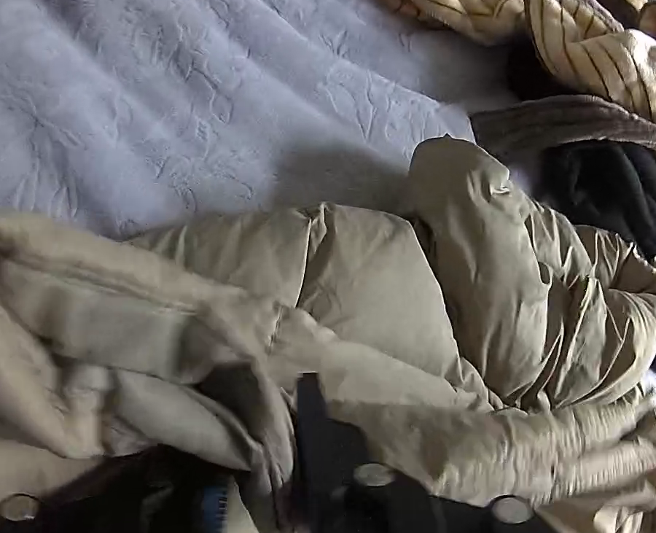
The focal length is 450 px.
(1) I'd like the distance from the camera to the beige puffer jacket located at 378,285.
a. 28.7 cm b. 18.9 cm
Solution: b
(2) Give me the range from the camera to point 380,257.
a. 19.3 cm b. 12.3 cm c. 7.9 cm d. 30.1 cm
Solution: a
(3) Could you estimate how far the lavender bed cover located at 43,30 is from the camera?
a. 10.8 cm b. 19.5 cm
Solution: b
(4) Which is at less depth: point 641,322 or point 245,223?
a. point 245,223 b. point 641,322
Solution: a
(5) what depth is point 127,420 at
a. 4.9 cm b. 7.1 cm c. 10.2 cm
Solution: b
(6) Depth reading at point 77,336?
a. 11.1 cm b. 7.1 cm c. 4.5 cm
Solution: b
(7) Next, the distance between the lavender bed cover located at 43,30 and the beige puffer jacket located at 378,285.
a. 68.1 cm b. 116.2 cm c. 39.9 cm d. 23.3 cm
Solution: d
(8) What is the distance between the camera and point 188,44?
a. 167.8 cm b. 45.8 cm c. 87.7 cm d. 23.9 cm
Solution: d
